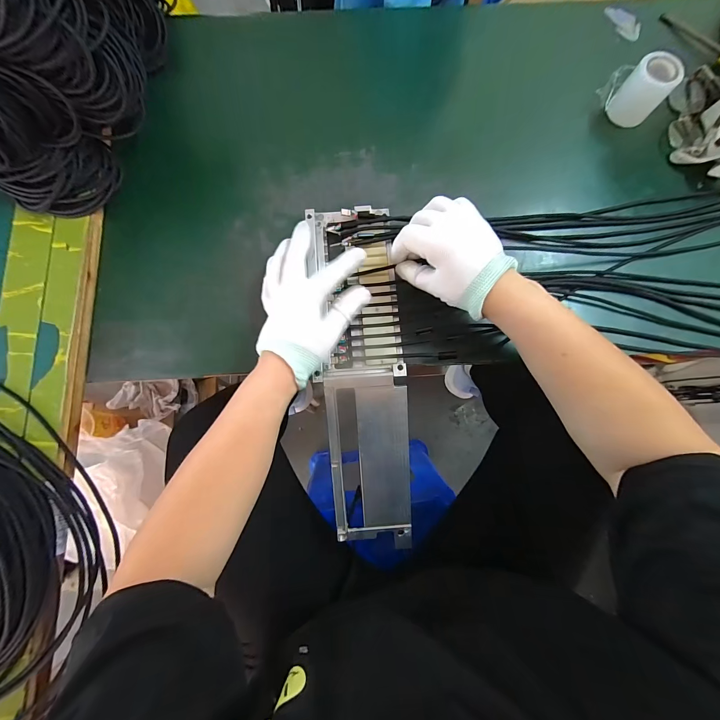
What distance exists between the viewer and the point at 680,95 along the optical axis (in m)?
0.442

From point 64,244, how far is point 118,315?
0.339 ft

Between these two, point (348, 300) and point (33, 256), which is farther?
point (33, 256)

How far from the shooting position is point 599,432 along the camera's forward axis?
281 mm

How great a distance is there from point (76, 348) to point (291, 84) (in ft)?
1.796

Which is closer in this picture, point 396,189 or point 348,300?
point 348,300

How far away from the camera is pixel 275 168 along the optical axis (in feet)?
1.302

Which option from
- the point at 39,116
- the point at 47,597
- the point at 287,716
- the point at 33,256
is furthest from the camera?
the point at 33,256

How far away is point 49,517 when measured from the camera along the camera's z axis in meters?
0.294

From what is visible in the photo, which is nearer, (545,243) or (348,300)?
(348,300)

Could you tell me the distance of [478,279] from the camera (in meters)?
0.273

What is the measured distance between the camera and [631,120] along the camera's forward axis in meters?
0.404

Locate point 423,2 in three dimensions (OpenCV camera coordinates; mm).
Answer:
(96, -543, 479)

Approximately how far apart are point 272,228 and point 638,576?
45.8cm

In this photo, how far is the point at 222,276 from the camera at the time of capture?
1.207 ft

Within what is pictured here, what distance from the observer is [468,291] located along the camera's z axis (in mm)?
281

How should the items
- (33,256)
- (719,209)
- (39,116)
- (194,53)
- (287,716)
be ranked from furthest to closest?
(194,53) → (719,209) → (33,256) → (39,116) → (287,716)

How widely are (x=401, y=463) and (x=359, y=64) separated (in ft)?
2.208

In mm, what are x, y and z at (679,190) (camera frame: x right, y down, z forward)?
(393, -209, 388)

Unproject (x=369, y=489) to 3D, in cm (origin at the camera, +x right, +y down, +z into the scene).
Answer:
(1.0, 14.6, 35.4)

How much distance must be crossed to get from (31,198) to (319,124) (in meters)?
0.463

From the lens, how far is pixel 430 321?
0.351m

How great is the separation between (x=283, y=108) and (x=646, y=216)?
1.924 feet
